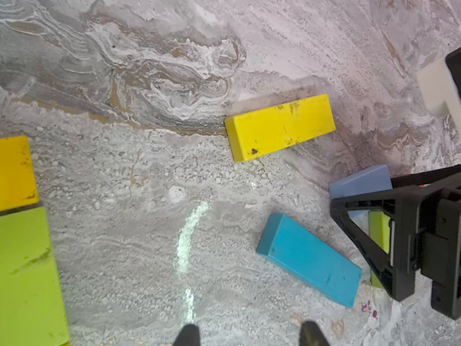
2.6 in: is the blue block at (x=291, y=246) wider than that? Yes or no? No.
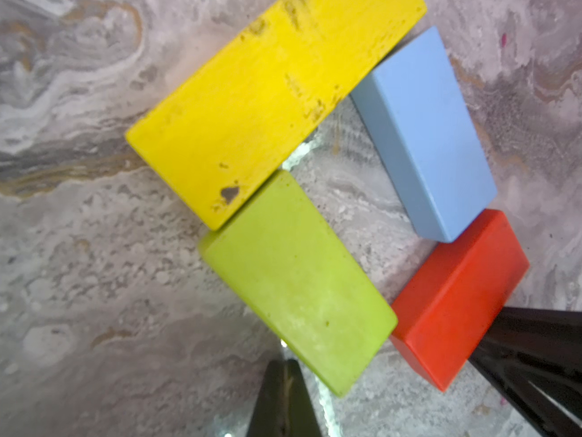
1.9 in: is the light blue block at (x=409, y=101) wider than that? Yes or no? No.
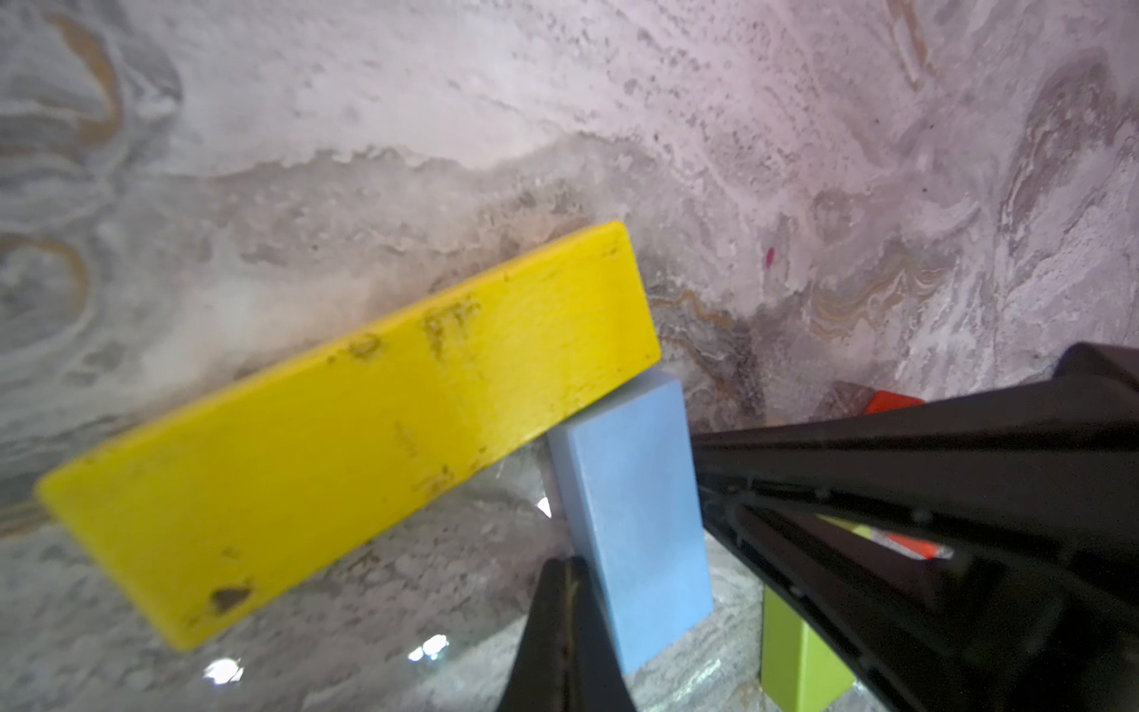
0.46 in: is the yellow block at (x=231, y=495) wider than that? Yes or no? Yes.
